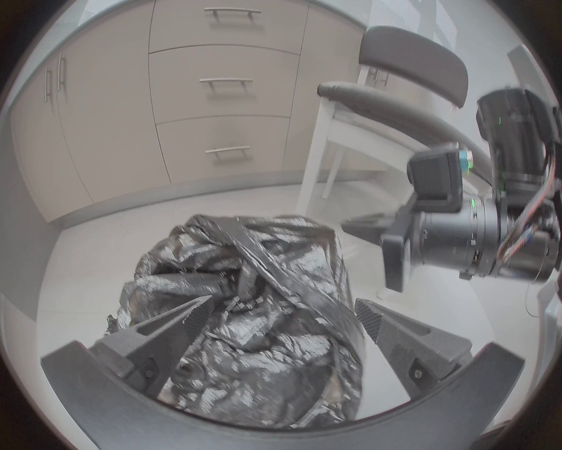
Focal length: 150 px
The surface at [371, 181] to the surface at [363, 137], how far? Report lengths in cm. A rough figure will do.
97 cm.
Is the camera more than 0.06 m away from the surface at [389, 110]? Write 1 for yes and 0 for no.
1
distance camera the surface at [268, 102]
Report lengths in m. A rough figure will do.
0.42 m.
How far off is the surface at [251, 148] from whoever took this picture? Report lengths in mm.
521 mm.
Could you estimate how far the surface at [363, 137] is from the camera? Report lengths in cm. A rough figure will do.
21 cm.
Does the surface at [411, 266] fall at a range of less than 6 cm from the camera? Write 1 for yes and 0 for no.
0
